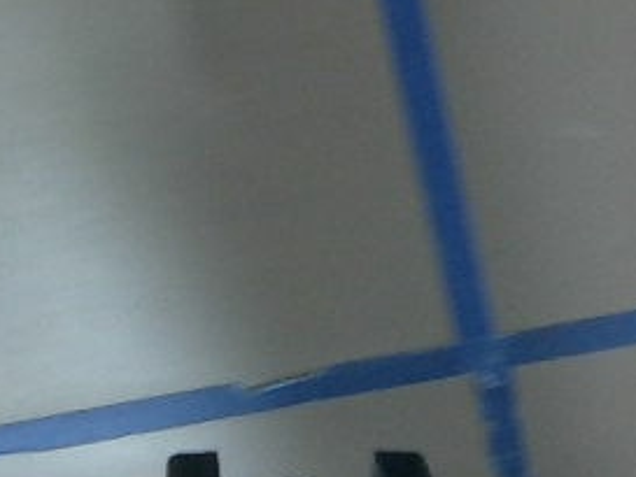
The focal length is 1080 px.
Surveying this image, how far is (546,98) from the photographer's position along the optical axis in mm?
261

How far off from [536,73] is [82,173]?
0.111 m

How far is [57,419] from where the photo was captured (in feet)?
0.930

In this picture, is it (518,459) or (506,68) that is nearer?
(506,68)

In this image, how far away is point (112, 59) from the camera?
0.248 m

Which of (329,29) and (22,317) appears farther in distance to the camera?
(22,317)

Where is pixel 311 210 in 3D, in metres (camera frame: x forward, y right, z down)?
(0.267, -0.002, -0.007)

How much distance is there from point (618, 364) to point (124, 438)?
5.08 inches

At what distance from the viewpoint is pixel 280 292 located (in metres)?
0.275

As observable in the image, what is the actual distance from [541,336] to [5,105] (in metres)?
0.146

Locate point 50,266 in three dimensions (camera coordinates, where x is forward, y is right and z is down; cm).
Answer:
(26.7, -6.7, 0.7)

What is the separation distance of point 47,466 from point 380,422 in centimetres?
8.9

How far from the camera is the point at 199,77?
25.2 cm

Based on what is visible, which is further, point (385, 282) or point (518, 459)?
point (518, 459)

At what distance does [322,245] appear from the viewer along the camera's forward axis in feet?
0.889

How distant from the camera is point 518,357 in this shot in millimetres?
287

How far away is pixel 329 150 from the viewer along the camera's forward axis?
10.29 inches

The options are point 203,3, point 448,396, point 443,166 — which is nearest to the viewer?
point 203,3

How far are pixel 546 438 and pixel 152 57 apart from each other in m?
0.144

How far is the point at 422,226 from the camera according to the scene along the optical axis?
271mm

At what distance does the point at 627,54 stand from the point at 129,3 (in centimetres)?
11.7

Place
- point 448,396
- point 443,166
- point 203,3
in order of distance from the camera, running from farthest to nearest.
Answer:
point 448,396, point 443,166, point 203,3

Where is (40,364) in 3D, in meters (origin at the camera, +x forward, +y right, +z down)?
(0.277, -0.071, 0.032)
